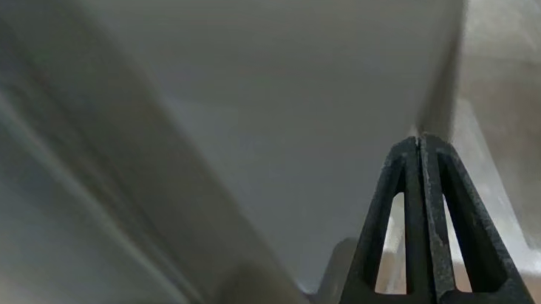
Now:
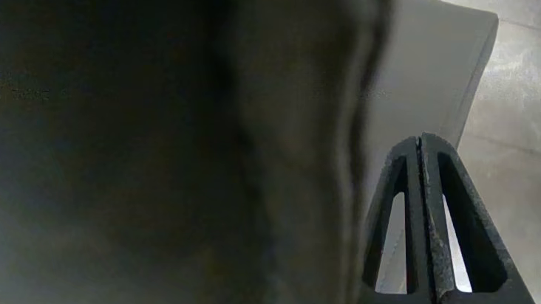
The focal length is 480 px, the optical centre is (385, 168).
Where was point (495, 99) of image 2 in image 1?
[490, 21]
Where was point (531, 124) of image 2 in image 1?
[527, 39]
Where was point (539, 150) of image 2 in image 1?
[535, 62]
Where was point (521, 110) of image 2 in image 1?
[516, 28]
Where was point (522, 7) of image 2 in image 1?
out of view
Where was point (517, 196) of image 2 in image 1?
[520, 103]
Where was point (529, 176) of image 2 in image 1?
[530, 85]
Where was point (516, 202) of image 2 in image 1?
[520, 109]
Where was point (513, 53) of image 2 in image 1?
out of view
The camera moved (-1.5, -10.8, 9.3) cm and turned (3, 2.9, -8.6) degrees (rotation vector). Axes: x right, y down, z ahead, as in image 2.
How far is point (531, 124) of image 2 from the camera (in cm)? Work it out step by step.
Match in image 1: (527, 39)
Lens distortion: small
Corrected for the turn = (527, 39) rotated by (-3, -2.9, 8.6) degrees = (515, 87)
Parallax in y = 87 − 124 = -37 px
Pixels from centre = 87 − 168 = -81 px
Depth = (focal length × move down − pixels from centre × move ahead) ÷ parallax = (480 × (-10.8) − (-81) × 9.3) ÷ (-37) = (-5184 − (-753.3)) ÷ (-37) = -4430.7 ÷ (-37) = 119.7 cm
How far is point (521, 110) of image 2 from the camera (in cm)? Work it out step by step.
Match in image 1: (516, 28)
Lens distortion: small
Corrected for the turn = (516, 28) rotated by (-3, -2.9, 8.6) degrees = (506, 75)
Parallax in y = 75 − 110 = -35 px
Pixels from centre = 75 − 168 = -93 px
Depth = (focal length × move down − pixels from centre × move ahead) ÷ parallax = (480 × (-10.8) − (-93) × 9.3) ÷ (-35) = (-5184 − (-864.9)) ÷ (-35) = -4319.1 ÷ (-35) = 123.4 cm
